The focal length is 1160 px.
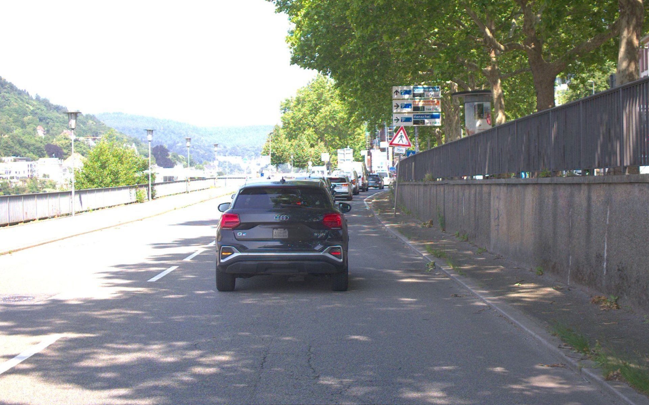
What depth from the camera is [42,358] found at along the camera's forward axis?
9.73m

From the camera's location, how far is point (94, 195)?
50.5 meters

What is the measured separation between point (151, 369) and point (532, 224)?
10.5m

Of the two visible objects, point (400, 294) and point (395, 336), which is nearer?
point (395, 336)

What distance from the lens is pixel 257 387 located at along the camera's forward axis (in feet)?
27.6

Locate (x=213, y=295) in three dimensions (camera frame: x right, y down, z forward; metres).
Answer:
(-1.45, 1.21, 15.18)

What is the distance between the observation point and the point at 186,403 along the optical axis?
782 centimetres

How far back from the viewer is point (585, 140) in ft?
50.8

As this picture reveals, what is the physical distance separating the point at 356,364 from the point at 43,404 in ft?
9.12

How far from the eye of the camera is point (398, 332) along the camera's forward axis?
450 inches

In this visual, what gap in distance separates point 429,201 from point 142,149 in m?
36.0

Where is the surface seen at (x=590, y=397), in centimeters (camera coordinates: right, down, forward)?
(187, 136, 815)

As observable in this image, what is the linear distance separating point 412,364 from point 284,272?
18.2ft

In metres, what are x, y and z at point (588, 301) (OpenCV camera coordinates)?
(3.04, 1.14, 13.36)

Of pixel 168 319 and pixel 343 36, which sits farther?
pixel 343 36

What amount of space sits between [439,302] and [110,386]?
6.59 metres

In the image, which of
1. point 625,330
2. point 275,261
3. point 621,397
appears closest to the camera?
point 621,397

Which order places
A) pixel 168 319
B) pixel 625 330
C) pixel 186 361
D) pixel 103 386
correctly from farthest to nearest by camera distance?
1. pixel 168 319
2. pixel 625 330
3. pixel 186 361
4. pixel 103 386

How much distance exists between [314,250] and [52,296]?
3.60 m

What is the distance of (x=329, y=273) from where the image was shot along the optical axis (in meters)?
14.9

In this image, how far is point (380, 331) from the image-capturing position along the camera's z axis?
1151 centimetres

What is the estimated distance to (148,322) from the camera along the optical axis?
12.3 metres

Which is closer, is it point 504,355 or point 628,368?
point 628,368
